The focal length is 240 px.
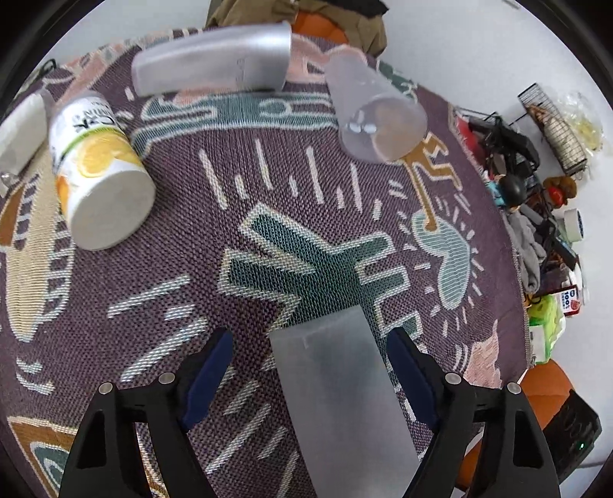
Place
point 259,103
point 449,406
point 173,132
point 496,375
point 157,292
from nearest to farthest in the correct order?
point 449,406 < point 157,292 < point 173,132 < point 259,103 < point 496,375

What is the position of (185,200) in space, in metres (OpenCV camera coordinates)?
(-0.088, -0.047, 0.148)

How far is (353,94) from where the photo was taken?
0.17 meters

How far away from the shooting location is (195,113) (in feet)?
0.54

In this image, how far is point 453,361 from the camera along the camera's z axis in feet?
0.64

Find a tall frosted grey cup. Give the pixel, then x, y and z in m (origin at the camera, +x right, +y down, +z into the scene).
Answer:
[336, 387], at (0.013, 0.057, 0.101)

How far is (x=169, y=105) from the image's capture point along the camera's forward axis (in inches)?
6.22

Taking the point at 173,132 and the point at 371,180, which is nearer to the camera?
the point at 173,132

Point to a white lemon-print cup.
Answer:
(100, 171)

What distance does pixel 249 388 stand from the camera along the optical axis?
134 millimetres

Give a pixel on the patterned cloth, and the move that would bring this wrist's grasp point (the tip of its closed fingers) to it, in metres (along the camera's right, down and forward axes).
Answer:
(184, 268), offset (-0.080, -0.033, 0.008)

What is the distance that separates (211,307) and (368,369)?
0.328ft

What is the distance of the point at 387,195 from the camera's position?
220mm

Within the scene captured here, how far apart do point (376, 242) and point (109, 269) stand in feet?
0.69

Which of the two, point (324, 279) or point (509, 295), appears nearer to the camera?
point (324, 279)

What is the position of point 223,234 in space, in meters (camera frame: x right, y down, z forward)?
(-0.058, -0.021, 0.153)

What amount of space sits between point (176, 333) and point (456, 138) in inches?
20.83

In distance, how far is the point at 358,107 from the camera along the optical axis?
159 mm

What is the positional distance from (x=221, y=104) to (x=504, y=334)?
476mm

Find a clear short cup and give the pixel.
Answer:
[379, 118]

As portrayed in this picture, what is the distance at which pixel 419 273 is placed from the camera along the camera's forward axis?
8.30 inches
